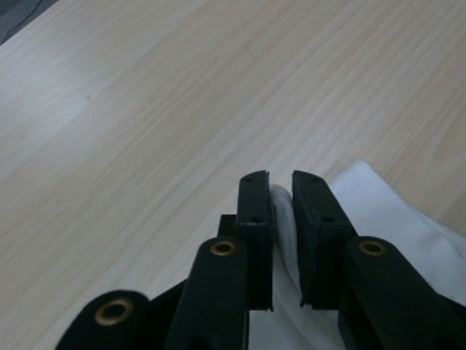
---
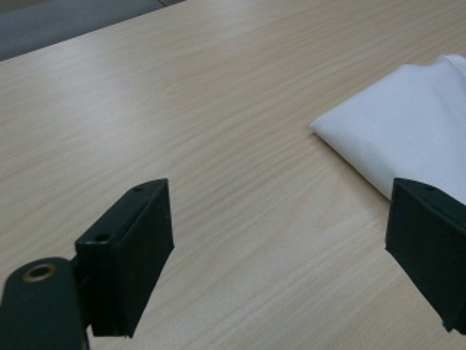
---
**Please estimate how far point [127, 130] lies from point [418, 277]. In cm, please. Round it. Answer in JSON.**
{"value_cm": 25}

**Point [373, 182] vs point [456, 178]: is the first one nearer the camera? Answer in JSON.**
{"value": false}

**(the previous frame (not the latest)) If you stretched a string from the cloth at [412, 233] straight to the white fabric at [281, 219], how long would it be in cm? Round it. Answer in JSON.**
{"value_cm": 12}

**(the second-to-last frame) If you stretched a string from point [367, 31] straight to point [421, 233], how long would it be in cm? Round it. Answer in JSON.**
{"value_cm": 16}

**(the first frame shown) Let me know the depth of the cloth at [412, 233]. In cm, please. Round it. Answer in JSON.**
{"value_cm": 17}

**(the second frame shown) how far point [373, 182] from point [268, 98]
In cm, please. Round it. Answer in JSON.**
{"value_cm": 13}

